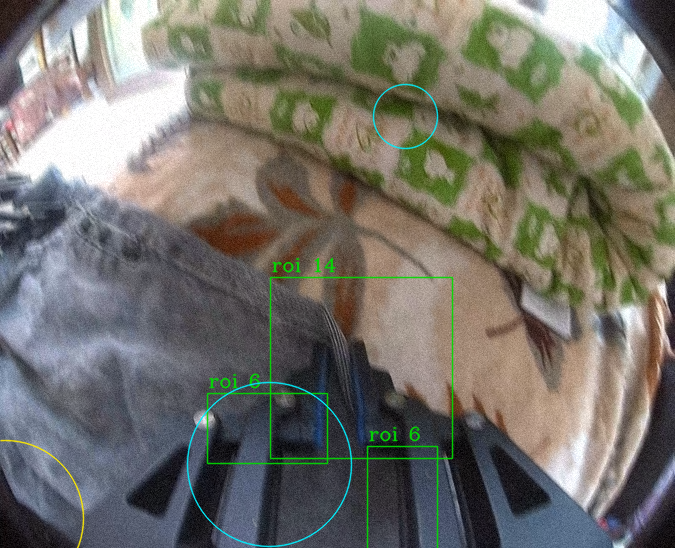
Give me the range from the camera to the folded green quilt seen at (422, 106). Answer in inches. 3.8 inches.
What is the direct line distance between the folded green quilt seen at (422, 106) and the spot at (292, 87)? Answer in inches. 2.7 inches.
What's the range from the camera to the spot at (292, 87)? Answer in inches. 4.2 inches.
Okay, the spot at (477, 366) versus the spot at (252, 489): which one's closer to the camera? The spot at (252, 489).
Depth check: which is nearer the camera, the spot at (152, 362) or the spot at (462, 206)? The spot at (152, 362).
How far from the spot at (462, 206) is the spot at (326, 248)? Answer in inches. 2.8 inches.
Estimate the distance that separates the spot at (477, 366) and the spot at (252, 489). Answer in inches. 4.2 inches.
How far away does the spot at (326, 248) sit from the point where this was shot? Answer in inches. 4.5 inches.
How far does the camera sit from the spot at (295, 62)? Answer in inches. 3.8 inches.
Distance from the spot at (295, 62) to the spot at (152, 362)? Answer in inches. 6.2 inches.
